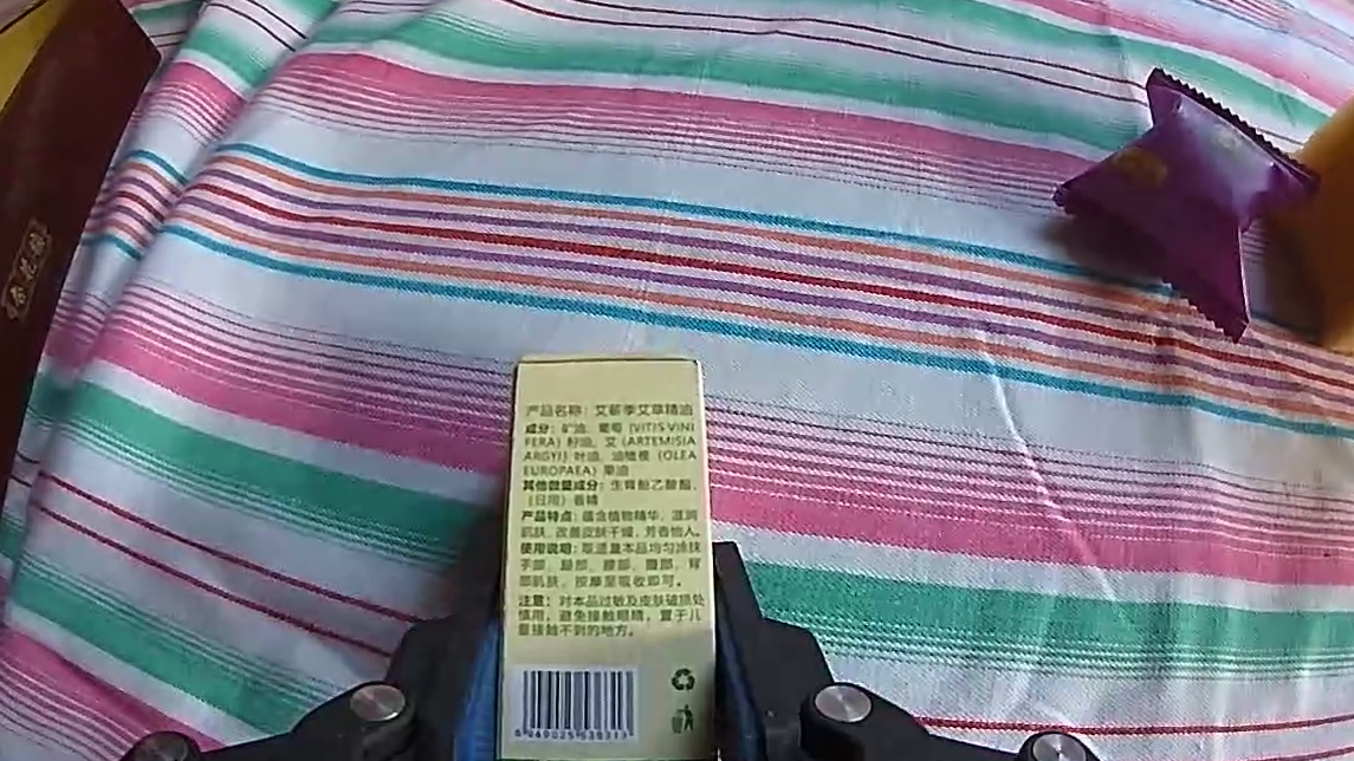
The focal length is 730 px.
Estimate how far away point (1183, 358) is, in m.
0.135
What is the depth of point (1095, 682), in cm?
10.9
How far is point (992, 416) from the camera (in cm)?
13.8
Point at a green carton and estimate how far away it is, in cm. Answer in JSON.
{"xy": [606, 600], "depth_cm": 10.2}
